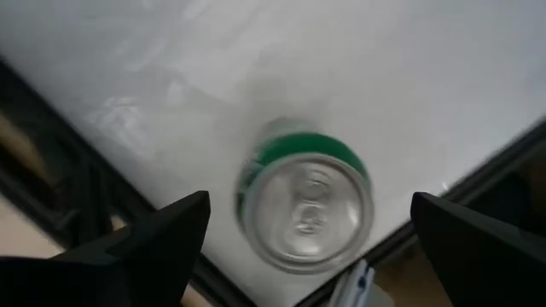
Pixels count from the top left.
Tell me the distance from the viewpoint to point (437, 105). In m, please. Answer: 0.234 m
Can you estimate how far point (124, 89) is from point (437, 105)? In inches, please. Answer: 10.4 in
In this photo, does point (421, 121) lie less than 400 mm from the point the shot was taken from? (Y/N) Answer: Y
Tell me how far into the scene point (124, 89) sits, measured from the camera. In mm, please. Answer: 232 mm
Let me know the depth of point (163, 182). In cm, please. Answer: 25.4 cm
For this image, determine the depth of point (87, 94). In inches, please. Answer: 9.2 in
